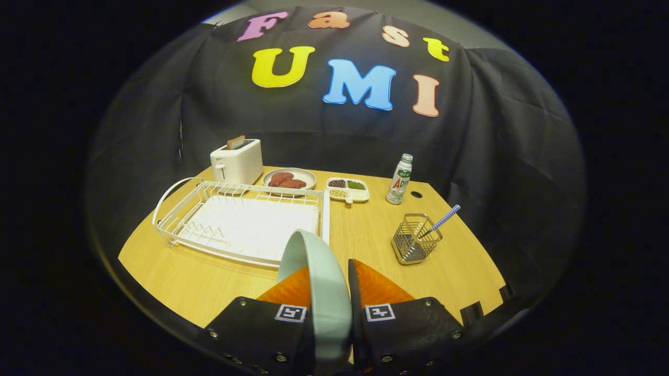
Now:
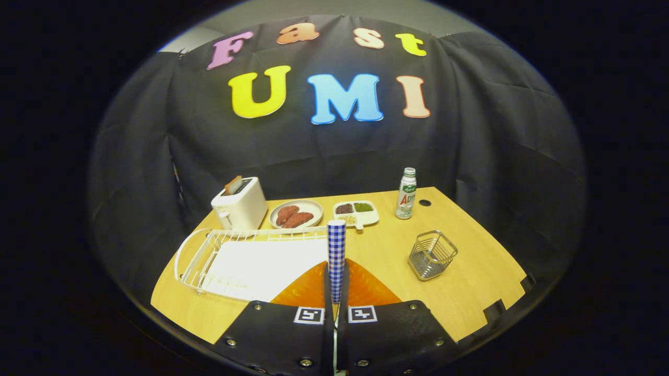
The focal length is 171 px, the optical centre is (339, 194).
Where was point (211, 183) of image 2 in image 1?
[213, 142]
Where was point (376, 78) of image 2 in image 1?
[394, 72]
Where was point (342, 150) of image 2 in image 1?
[346, 131]
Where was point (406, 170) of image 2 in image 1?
[404, 156]
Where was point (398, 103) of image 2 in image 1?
[410, 98]
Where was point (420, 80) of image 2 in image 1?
[436, 82]
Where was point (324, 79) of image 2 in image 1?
[344, 64]
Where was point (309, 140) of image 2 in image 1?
[316, 116]
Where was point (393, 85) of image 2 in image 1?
[408, 81]
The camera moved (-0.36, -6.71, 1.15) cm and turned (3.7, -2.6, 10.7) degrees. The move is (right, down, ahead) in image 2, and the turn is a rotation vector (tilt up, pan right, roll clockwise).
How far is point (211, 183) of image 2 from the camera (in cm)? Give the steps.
In image 1: (213, 142)
Lens distortion: too large to triangulate
Depth ≈ 76.7 cm
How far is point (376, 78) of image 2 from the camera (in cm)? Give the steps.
In image 1: (394, 72)
Lens distortion: too large to triangulate
Depth ≈ 66.7 cm
